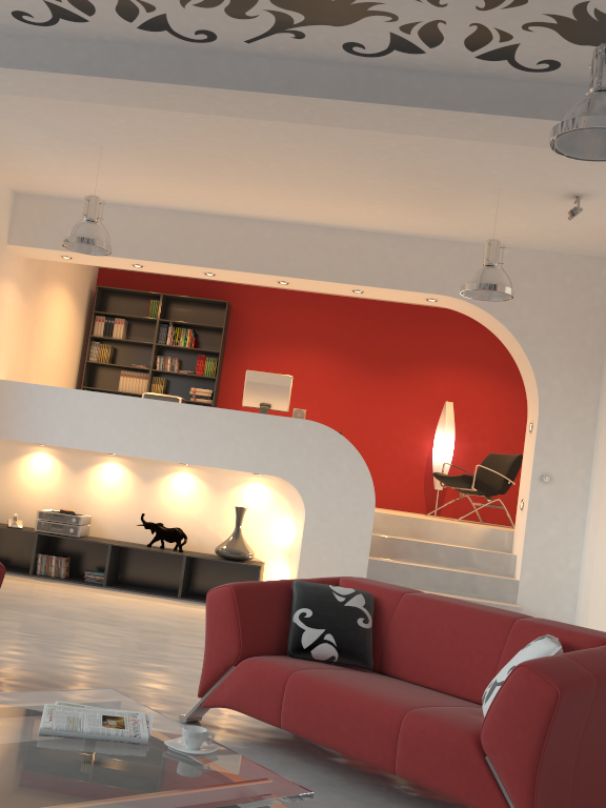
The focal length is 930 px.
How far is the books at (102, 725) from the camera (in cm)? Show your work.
Edge pixels: (41, 717), (150, 726)
Physical span ≈ 35.9 cm
Span in pixels = √((150 - 41)² + (726 - 717)²) = 109 px
Depth = focal length · physical span / span in pixels = 930 · 35.9 / 109 = 306.3 cm
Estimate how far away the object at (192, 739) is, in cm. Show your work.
Edge pixels: (165, 744), (218, 744)
Physical span ≈ 17.0 cm
Span in pixels = 218 - 165 = 53 px
Depth = focal length · physical span / span in pixels = 930 · 17.0 / 53 = 298.3 cm
